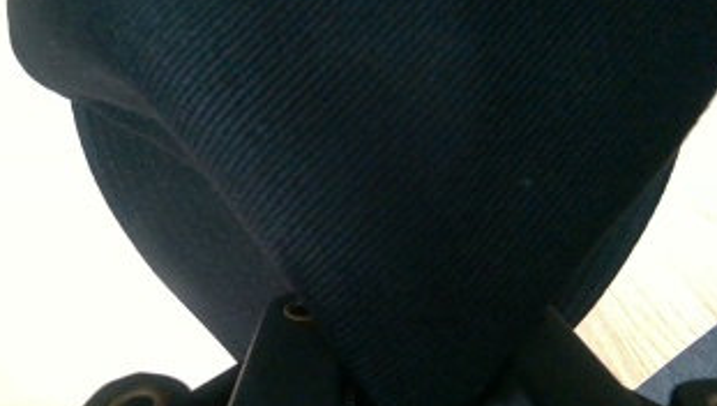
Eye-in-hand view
| pixel (70, 381) z-depth | 23.7 cm |
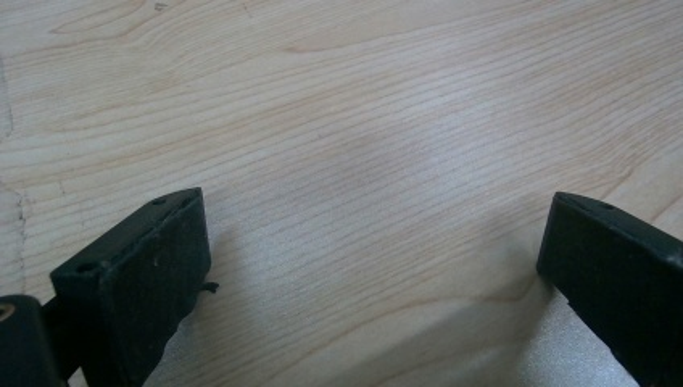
| pixel (21, 49) z-depth | 13.7 cm |
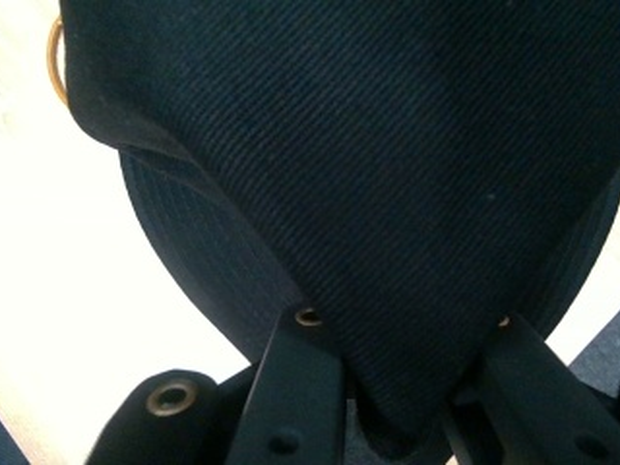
| pixel (442, 237) z-depth | 6.6 cm |
